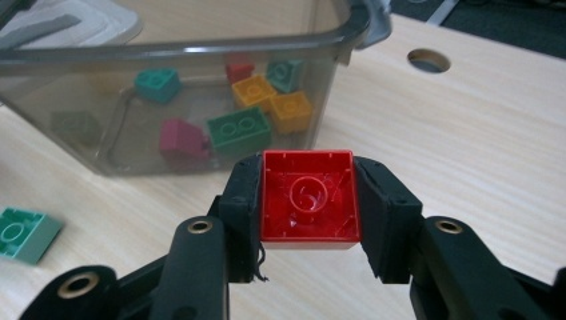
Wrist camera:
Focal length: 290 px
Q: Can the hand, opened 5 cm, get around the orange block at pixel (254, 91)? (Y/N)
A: Y
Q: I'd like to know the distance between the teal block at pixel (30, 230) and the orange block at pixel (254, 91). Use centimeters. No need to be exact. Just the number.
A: 19
